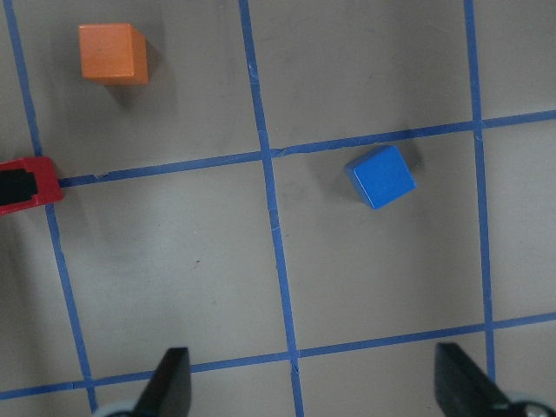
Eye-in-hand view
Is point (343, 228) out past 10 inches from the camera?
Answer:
Yes
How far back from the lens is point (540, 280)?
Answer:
Approximately 18.8 inches
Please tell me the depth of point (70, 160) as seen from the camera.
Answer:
Approximately 17.4 inches
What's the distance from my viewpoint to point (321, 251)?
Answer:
Approximately 18.3 inches
